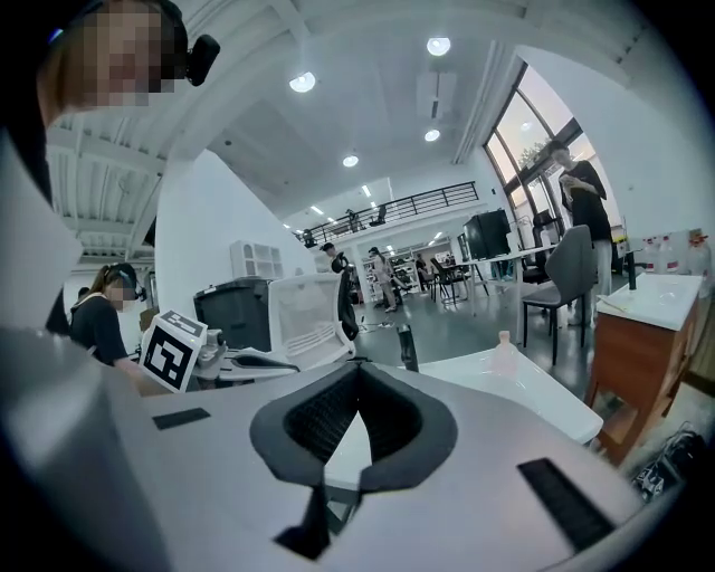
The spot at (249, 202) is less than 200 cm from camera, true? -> No.
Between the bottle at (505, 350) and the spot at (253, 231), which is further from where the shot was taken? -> The spot at (253, 231) is deeper.
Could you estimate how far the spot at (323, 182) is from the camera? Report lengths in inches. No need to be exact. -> Close to 257 in.
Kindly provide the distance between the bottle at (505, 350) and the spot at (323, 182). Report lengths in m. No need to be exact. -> Roughly 7.79 m.
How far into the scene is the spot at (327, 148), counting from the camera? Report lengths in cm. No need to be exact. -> Somewhere near 507 cm.
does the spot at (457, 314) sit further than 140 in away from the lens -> No.
